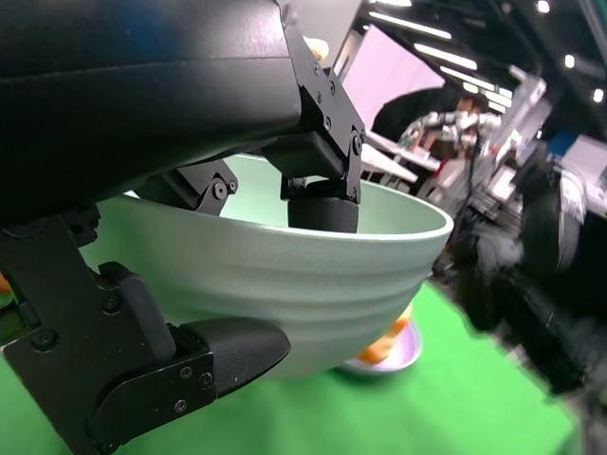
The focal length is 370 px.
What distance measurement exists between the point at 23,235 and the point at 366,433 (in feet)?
1.087

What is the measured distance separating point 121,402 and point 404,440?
13.20 inches

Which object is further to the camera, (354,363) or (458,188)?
(458,188)

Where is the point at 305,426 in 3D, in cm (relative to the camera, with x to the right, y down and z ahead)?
(-0.3, 15.9, 29.7)

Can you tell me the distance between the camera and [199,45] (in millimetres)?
57

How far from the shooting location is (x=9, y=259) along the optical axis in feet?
0.174

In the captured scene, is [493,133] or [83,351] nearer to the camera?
[83,351]

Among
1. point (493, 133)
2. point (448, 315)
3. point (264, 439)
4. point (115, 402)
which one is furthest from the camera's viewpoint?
point (493, 133)

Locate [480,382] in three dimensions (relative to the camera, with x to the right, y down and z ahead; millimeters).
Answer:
(222, 201, 481)

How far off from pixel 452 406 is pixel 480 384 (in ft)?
0.300

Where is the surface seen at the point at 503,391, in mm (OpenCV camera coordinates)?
(257, 217, 490)

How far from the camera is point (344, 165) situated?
0.390 ft

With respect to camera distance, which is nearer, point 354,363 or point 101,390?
point 101,390

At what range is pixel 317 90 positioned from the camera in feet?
0.304

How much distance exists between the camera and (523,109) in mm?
2484

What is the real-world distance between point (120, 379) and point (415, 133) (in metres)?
3.157

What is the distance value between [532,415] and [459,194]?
103.75 inches

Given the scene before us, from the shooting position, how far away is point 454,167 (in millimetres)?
2915

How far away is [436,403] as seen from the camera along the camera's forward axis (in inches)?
15.74

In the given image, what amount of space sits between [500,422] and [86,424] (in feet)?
1.589

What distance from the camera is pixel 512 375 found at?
537 mm

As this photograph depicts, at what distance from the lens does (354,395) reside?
35.2cm

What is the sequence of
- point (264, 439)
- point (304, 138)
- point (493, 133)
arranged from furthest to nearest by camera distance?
point (493, 133) > point (264, 439) > point (304, 138)
